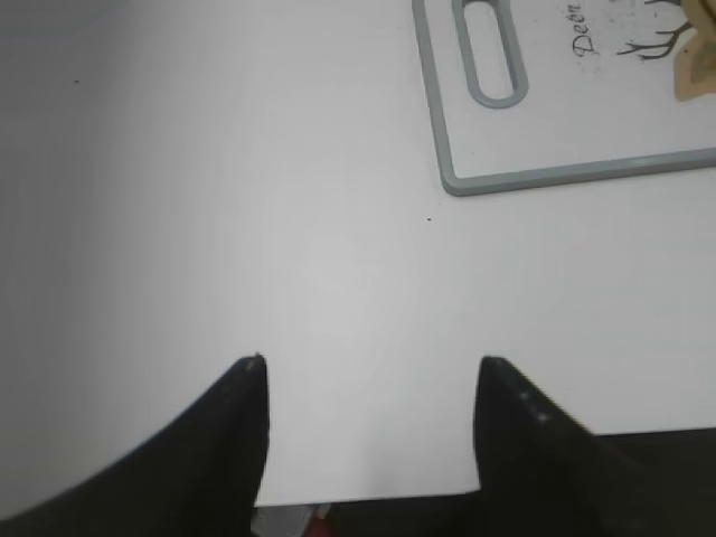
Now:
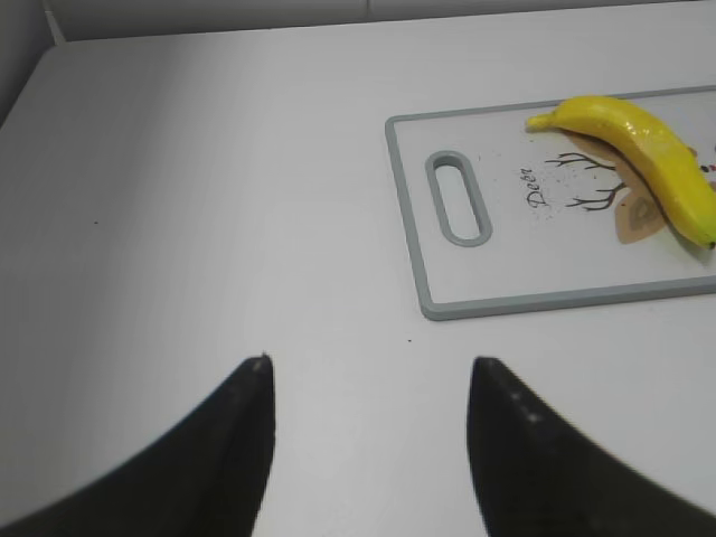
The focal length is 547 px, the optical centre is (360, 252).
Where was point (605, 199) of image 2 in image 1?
[665, 44]
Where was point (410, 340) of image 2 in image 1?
[429, 220]
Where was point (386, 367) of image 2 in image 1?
[403, 250]
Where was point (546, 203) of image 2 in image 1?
[594, 50]
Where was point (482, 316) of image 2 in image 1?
[511, 190]
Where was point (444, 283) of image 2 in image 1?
[469, 153]
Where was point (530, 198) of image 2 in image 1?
[576, 44]
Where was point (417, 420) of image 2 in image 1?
[436, 306]
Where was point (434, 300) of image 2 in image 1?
[457, 174]
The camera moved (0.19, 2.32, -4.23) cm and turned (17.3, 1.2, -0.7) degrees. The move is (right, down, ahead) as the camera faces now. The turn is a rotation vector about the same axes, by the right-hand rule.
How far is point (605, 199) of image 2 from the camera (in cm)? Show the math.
Match in image 1: (665, 44)
Lens distortion: small
Corrected for the turn = (665, 44) rotated by (-17.3, -1.2, 0.7) degrees = (633, 223)
Shift in x = 633 - 605 = 28 px
Pixels from centre = 633 - 360 = 273 px
Depth = (focal length × move right - pixels from centre × move ahead) / shift = (547 × 0.19 - 273 × (-4.23)) / 28 = (103.93 - (-1154.79)) / 28 = 1258.72 / 28 = 45.0 cm
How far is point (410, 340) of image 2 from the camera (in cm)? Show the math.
Match in image 1: (429, 220)
Lens distortion: small
Corrected for the turn = (429, 220) rotated by (-17.3, -1.2, 0.7) degrees = (418, 389)
Shift in y = 389 - 340 = 49 px
Pixels from centre = 389 - 252 = 137 px
Depth = (focal length × move down - pixels from centre × move ahead) / shift = (547 × 2.32 - 137 × (-4.23)) / 49 = (1269.04 - (-579.51)) / 49 = 1848.55 / 49 = 37.7 cm
